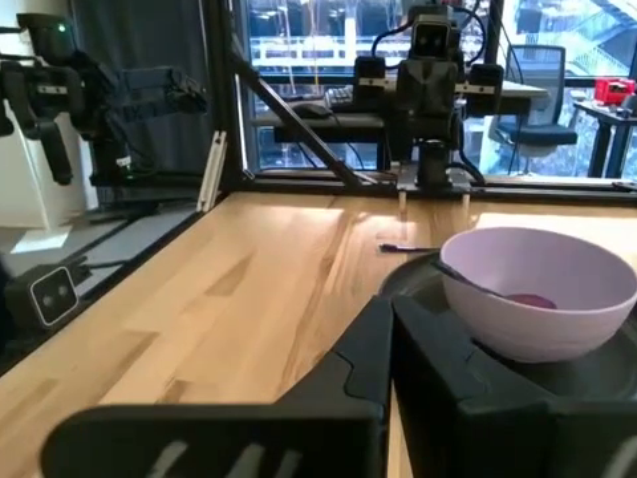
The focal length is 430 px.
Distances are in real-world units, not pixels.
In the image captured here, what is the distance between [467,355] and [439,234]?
550mm

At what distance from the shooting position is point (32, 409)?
1.071 ft

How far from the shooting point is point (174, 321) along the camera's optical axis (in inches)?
16.70

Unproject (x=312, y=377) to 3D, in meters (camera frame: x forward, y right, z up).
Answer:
(0.066, -0.001, -0.021)

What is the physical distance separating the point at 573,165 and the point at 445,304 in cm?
337.0

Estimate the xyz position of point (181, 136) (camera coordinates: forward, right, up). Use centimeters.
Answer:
(89.2, -27.4, 20.8)

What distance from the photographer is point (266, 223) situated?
2.146 feet

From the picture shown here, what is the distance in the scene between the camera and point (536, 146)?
10.343 feet

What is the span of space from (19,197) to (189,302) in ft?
10.725

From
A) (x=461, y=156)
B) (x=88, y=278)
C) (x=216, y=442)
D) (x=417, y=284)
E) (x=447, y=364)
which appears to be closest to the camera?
(x=216, y=442)

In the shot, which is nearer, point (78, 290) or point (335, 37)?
point (78, 290)

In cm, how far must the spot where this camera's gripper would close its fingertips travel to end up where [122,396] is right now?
29.8

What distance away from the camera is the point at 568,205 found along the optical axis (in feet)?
2.292

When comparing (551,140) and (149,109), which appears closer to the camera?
(149,109)

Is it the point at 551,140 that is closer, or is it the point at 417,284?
the point at 417,284

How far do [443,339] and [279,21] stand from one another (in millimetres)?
3658

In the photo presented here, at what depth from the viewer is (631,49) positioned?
10.255 feet

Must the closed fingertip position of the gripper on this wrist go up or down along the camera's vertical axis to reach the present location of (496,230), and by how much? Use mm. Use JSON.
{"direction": "up", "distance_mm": 27}

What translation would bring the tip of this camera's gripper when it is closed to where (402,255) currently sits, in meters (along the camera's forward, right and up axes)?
(0.433, 0.089, -0.002)

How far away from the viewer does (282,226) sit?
641 mm

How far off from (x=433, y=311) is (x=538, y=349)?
0.417 feet

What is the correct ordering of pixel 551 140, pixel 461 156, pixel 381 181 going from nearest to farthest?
pixel 461 156, pixel 381 181, pixel 551 140

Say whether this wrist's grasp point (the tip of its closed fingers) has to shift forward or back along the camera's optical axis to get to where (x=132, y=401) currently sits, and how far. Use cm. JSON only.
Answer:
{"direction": "forward", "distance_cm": 22.1}

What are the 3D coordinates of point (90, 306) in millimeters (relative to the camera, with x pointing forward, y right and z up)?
(455, -230, -68)

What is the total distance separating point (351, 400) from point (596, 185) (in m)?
0.865

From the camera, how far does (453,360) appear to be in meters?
0.070

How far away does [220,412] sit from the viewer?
3.6cm
